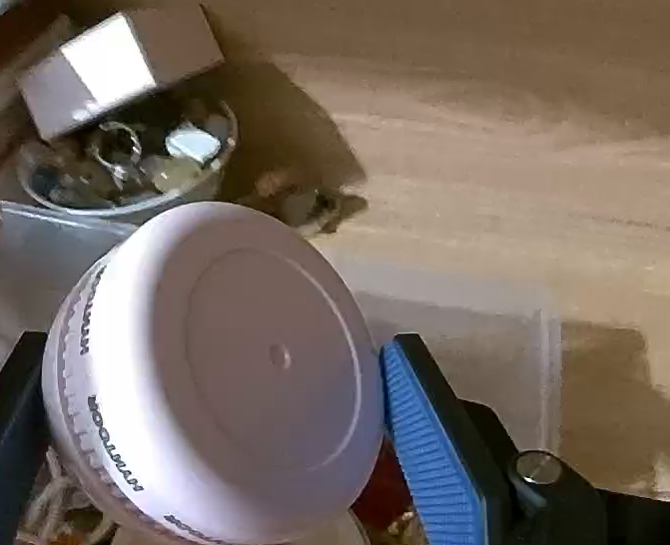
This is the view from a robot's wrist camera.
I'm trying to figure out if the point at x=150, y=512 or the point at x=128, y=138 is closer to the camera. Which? It looks like the point at x=150, y=512 is nearer.
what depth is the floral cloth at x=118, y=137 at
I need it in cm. I don't see the floral cloth anywhere in the frame.
